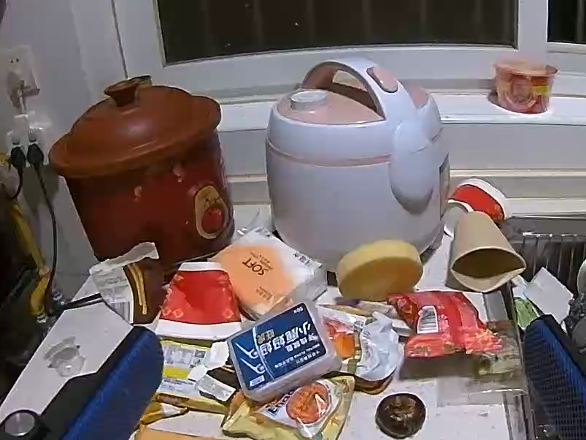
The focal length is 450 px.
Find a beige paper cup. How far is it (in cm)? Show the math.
Location: (482, 261)
Endpoints: (455, 226), (501, 285)
Apparent span = sqrt((501 - 455)^2 + (285 - 226)^2) = 75 px
True span: about 8.6 cm
Distance = focal length * true span / apparent span = 450 * 8.6 / 75 = 51.6 cm
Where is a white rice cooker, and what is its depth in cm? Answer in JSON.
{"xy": [357, 152], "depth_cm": 41.4}
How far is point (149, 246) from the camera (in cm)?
45.5
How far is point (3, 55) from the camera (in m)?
0.594
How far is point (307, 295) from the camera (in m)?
0.463
